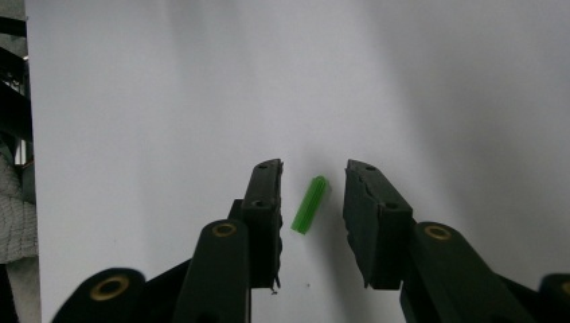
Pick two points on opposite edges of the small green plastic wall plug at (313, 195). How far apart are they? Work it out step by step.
Actual size ≈ 2.5 cm
Endpoints: (298, 232), (322, 176)
Size in pixels = sqrt((322 - 298)^2 + (232 - 176)^2) = 61 px
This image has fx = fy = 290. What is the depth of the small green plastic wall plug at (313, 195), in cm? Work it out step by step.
Distance = focal length * actual size / size in pixels = 290 * 2.5 / 61 = 11.9 cm
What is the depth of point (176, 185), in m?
0.144
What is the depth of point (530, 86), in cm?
12.1
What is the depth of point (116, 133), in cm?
15.9
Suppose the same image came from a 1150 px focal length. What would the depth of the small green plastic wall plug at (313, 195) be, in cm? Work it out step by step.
Distance = focal length * actual size / size in pixels = 1150 * 2.5 / 61 = 47.1 cm
